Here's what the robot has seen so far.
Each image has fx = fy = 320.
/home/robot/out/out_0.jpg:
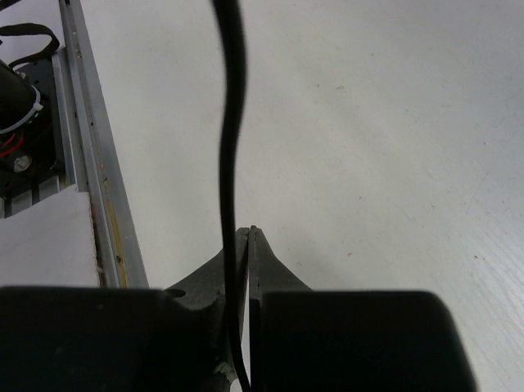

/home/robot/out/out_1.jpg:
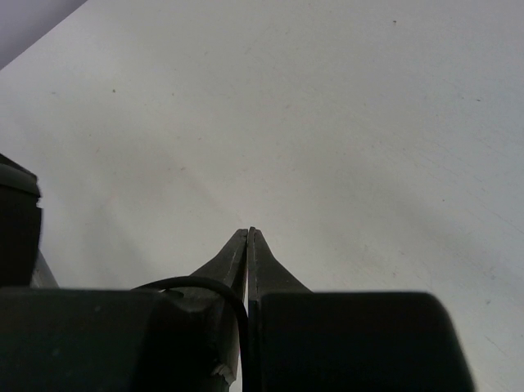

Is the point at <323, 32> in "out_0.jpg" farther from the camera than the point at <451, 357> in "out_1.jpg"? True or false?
true

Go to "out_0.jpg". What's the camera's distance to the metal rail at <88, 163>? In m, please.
0.312 m

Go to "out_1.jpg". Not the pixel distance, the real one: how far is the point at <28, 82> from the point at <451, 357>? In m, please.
0.704 m

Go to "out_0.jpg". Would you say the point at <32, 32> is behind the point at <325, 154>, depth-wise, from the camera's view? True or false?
true

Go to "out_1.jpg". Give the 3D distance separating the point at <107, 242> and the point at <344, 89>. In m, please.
0.344 m

